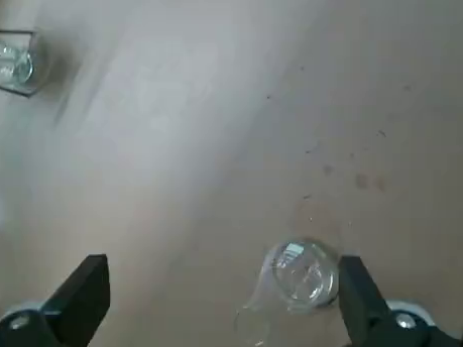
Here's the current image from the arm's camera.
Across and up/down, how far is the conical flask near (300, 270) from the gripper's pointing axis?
The in-plane displacement from the gripper axis to the conical flask near (300, 270) amounts to 2.8 in to the right and 6.4 in down.
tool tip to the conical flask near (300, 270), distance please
Distance from the claw tips to the conical flask near (300, 270) is estimated at 13.9 in.
